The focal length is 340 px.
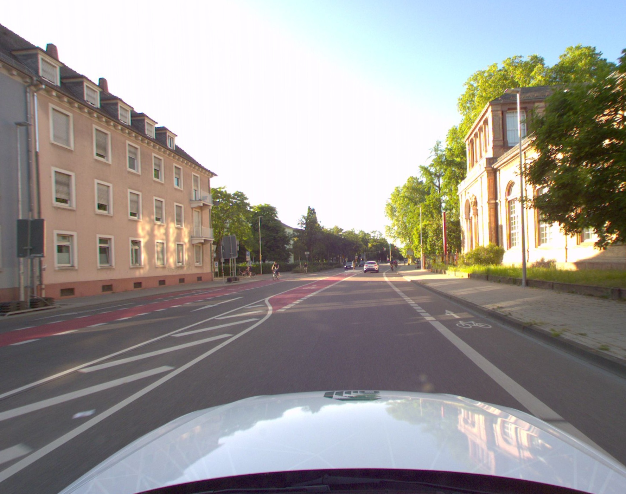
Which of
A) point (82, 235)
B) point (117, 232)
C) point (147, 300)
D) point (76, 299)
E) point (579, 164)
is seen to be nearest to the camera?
point (579, 164)

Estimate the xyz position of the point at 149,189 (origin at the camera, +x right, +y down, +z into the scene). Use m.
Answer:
(-12.42, -4.33, 28.02)

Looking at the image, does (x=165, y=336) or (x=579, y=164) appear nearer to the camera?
(x=165, y=336)

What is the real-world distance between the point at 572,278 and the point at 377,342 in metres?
10.1

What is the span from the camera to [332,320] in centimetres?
874

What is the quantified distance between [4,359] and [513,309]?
1097 centimetres

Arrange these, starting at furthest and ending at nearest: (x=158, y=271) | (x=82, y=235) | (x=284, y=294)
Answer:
(x=158, y=271)
(x=82, y=235)
(x=284, y=294)

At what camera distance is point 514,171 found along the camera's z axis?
10.2 m

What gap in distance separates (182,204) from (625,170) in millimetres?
31196

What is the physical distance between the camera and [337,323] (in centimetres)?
840

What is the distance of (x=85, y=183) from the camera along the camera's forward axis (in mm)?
22267

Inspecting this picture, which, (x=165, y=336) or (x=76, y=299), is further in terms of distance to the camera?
(x=76, y=299)

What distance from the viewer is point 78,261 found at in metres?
21.3

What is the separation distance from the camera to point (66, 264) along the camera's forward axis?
68.2 feet

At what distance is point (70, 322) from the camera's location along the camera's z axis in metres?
11.0

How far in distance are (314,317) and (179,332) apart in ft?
11.0

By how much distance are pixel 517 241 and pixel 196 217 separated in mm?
29713

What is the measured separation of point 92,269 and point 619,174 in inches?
1015

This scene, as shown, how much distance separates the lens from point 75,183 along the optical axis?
845 inches

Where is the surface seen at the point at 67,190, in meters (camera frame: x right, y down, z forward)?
(-13.81, -3.09, 21.12)

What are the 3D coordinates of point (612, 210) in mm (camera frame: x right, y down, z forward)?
(8029, -967, 8390)

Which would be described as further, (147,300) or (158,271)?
(158,271)

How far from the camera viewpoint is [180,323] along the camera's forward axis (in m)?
9.25
